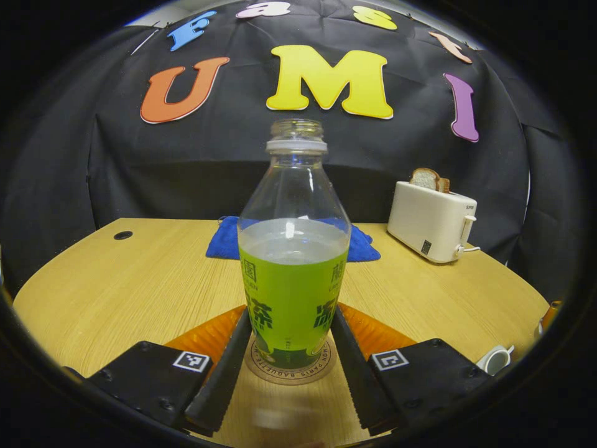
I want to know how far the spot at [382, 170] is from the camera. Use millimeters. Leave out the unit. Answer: 459
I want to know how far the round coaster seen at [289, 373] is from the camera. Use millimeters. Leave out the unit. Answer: 120
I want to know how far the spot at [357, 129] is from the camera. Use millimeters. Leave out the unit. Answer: 421
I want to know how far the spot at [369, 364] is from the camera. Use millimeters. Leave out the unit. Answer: 64
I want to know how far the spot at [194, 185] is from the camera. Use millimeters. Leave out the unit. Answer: 457
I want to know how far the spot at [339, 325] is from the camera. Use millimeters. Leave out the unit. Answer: 110
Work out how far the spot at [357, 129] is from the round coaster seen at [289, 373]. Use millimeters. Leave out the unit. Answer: 525
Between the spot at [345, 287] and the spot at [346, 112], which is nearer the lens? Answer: spot at [345, 287]
